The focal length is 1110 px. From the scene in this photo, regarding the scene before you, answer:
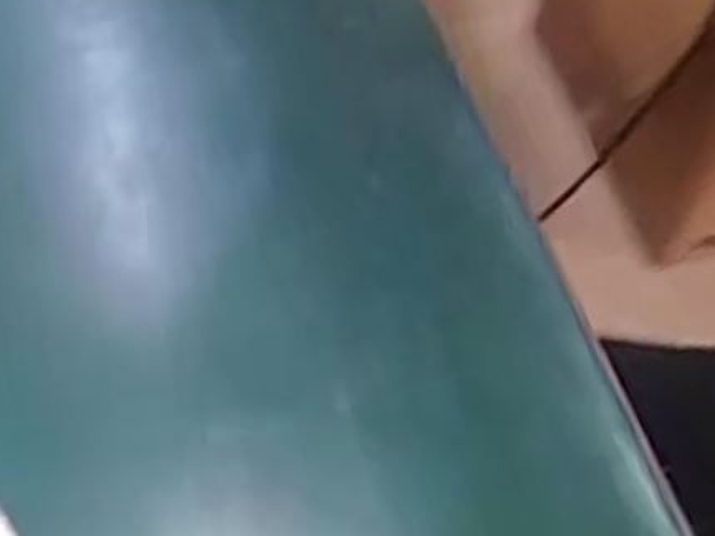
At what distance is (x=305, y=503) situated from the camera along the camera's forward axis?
364mm

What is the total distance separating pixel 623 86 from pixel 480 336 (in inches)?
24.25

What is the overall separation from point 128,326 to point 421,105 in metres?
0.107

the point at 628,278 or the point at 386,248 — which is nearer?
the point at 386,248

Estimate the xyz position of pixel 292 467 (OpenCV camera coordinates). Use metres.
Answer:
(-0.021, 0.062, 0.360)

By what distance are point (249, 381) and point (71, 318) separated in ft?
0.192

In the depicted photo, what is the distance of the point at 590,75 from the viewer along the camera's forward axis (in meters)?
0.920

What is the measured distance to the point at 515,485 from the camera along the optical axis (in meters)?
0.374

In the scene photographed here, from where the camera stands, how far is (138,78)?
0.963ft

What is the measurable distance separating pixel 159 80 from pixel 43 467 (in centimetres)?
12.3

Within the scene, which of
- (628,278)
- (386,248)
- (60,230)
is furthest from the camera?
(628,278)

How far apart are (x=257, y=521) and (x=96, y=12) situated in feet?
0.544

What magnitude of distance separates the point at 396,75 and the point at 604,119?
0.664 metres

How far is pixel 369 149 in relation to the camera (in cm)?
31.7

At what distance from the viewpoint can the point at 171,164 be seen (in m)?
0.305

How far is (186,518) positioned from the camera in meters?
0.356

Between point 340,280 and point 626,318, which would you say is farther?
point 626,318

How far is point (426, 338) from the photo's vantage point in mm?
357

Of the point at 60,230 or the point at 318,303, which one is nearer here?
the point at 60,230

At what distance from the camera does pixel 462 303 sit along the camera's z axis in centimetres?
35.5

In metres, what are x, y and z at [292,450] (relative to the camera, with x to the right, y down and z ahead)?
(-0.021, 0.057, 0.359)

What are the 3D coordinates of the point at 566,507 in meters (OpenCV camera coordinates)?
(0.069, 0.078, 0.376)

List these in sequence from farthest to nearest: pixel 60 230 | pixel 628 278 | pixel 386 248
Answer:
pixel 628 278 > pixel 386 248 > pixel 60 230
